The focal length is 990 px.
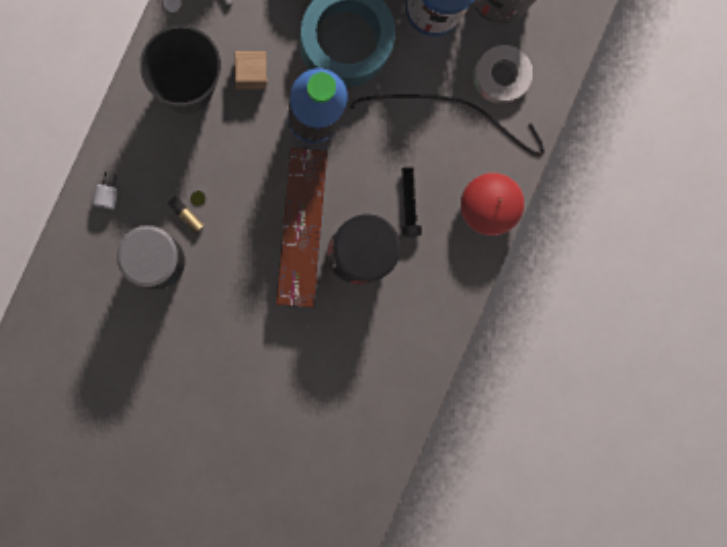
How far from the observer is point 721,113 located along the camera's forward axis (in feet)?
6.45

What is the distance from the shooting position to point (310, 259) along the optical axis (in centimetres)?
115.2

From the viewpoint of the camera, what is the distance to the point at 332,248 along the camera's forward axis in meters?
1.09

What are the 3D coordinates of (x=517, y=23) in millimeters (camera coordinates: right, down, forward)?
(185, -304, 1228)

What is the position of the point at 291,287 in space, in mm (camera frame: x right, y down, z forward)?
(-83, 17, 1149)

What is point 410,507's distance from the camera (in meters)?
1.87

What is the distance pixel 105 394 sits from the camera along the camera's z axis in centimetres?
115.8

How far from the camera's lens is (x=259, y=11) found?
119.6 cm

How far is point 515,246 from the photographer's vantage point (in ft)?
6.28

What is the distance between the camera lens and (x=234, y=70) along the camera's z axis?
1190 millimetres

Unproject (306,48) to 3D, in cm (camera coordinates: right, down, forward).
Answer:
(-6.7, -26.3, 115.1)

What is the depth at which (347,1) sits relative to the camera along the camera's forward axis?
3.819 ft
